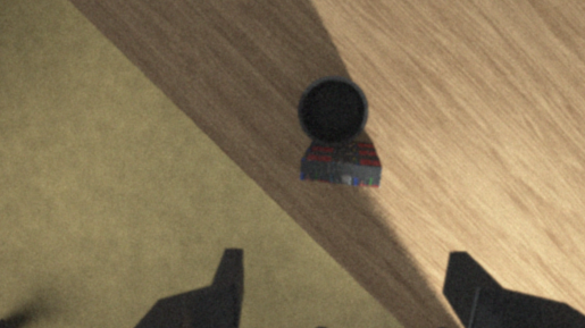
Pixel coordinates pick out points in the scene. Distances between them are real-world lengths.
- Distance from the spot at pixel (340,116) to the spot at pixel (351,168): 155 mm
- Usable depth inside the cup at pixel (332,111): 93 mm
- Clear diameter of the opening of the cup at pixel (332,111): 70 mm
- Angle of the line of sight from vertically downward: 14 degrees
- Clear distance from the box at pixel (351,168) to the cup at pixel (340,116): 6 mm
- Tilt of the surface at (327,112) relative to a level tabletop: 0 degrees
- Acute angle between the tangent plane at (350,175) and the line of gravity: 90 degrees
